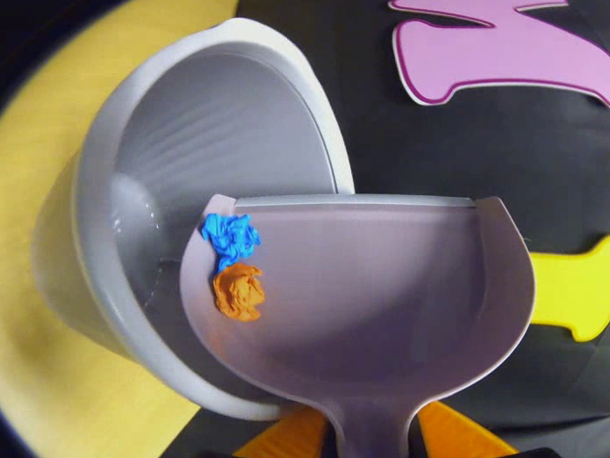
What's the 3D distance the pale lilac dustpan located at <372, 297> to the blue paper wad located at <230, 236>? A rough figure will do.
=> 10 centimeters
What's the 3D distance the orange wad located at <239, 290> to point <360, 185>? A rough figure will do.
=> 24 centimeters
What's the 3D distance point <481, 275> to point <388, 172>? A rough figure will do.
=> 21 centimeters
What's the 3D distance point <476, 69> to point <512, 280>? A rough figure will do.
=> 30 centimeters
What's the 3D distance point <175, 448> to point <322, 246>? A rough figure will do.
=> 46 centimeters
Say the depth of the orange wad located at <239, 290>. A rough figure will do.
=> 15 centimeters
